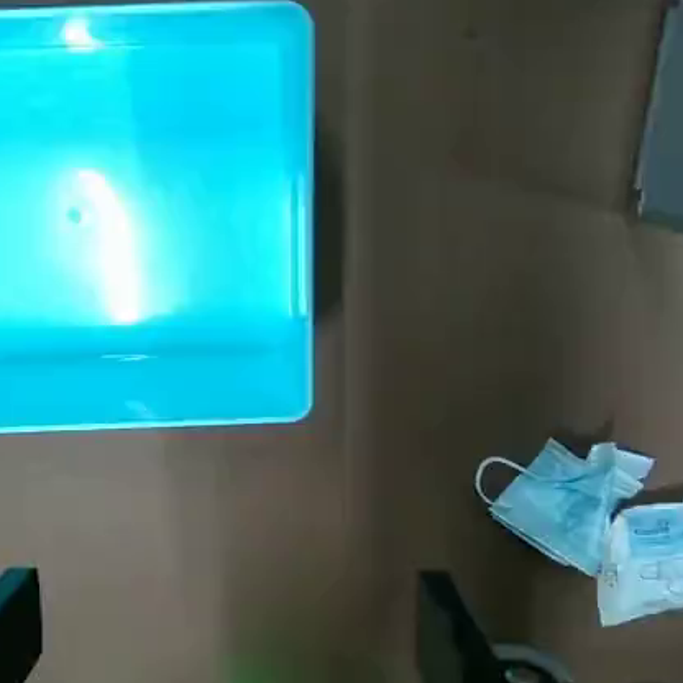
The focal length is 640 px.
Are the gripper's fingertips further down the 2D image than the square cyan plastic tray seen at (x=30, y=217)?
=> yep
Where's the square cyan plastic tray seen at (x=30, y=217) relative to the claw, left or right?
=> left
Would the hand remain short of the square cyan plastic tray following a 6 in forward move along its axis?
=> yep
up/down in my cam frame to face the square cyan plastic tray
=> up
